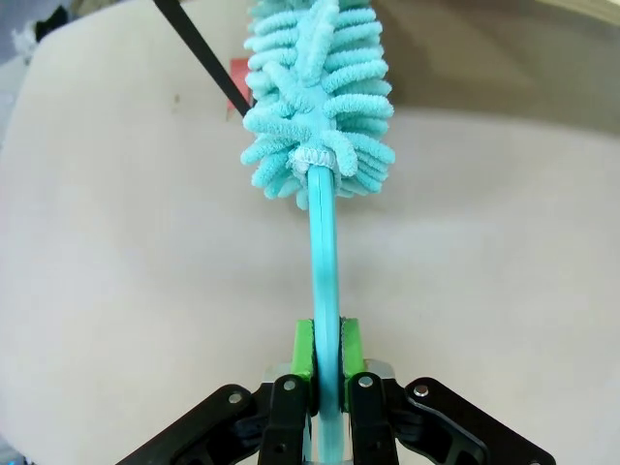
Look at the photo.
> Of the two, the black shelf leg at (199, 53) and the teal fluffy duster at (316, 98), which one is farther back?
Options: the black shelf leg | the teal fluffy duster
the black shelf leg
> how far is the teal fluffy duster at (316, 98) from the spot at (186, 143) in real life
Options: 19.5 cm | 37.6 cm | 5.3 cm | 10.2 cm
19.5 cm
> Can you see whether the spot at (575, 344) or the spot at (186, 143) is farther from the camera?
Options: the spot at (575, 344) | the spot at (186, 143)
the spot at (186, 143)
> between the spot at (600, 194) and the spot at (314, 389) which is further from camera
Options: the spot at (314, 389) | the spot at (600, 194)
the spot at (600, 194)
